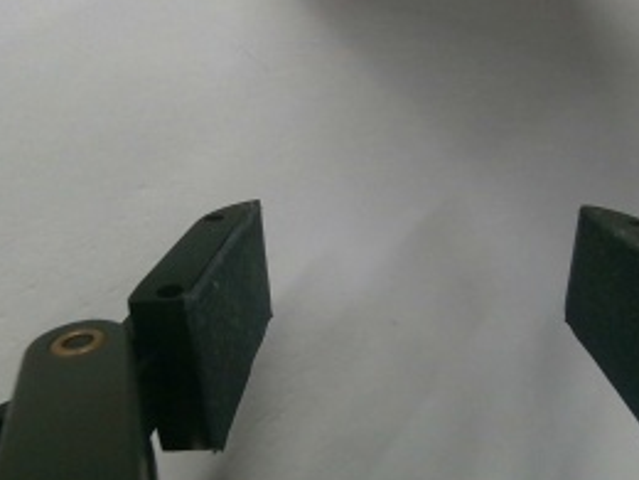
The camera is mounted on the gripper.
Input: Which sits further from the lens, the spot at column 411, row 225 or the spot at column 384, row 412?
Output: the spot at column 411, row 225
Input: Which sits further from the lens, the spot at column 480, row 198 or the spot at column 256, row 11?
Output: the spot at column 256, row 11
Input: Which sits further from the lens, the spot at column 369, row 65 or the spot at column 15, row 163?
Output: the spot at column 369, row 65
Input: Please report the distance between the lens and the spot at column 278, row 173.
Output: 0.143 m
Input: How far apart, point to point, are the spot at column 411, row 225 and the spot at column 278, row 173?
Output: 0.037 m
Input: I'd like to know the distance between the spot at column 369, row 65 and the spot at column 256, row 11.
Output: 0.039 m
